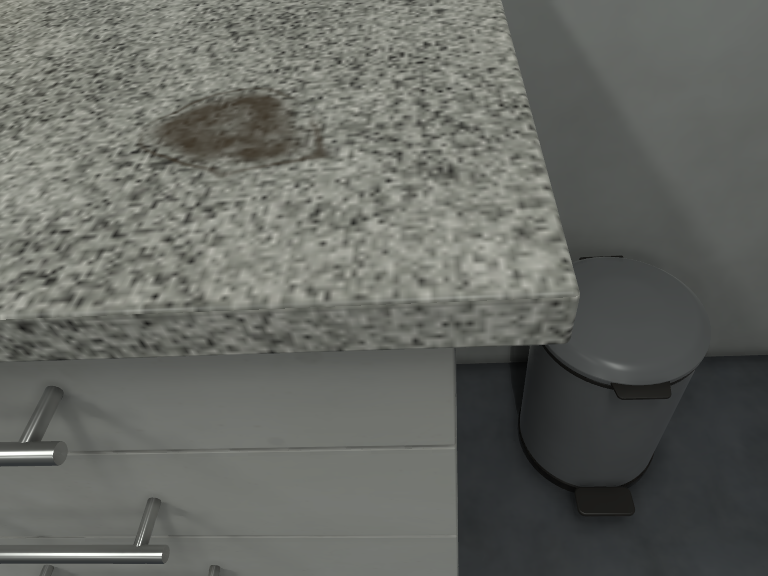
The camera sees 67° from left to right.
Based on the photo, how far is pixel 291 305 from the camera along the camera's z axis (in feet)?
0.674

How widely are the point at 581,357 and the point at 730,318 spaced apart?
1.684ft

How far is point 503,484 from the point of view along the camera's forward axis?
3.533 ft

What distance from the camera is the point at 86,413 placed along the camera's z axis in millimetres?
337

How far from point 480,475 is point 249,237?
3.172 feet

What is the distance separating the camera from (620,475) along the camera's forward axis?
99.5 centimetres

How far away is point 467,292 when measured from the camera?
20.1cm

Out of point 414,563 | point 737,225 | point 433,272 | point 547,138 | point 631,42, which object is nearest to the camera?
point 433,272

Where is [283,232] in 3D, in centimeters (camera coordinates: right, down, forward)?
(-4.0, -2.2, 23.2)

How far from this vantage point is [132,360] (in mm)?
297

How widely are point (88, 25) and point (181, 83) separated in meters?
0.136

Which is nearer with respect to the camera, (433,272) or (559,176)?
(433,272)

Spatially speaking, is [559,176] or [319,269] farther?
[559,176]

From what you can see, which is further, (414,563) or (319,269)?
(414,563)

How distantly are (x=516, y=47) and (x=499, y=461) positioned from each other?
73.4 cm

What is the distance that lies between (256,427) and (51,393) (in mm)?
111

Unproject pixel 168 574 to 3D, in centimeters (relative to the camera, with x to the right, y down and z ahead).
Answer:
(-20.3, 27.0, 54.9)

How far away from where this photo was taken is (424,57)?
0.324m

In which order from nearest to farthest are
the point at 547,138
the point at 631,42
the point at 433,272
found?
the point at 433,272 < the point at 631,42 < the point at 547,138

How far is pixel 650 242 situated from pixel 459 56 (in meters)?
0.795

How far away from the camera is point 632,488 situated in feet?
3.441

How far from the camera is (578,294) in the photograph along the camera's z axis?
19.7cm

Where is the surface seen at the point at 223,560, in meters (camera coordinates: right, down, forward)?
(-0.142, 0.241, 0.515)
